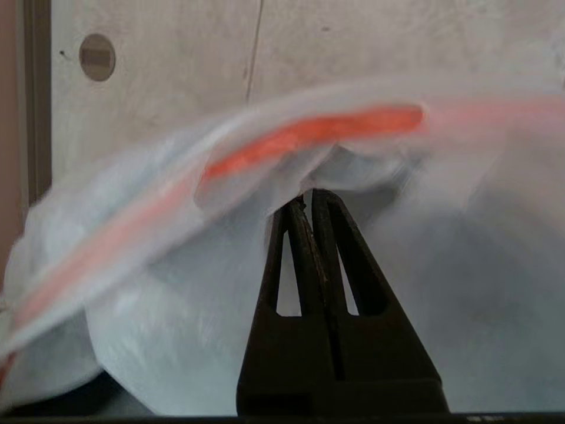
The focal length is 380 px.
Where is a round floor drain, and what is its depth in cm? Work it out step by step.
Pixel: (97, 49)
Edges: (97, 33), (97, 80)
Apparent span = 80 - 33 = 47 px
Physical span ≈ 6.0 cm
Depth = focal length * physical span / apparent span = 380 * 6.0 / 47 = 48.5 cm
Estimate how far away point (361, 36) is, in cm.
39.1
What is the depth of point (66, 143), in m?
0.558
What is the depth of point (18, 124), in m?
0.525
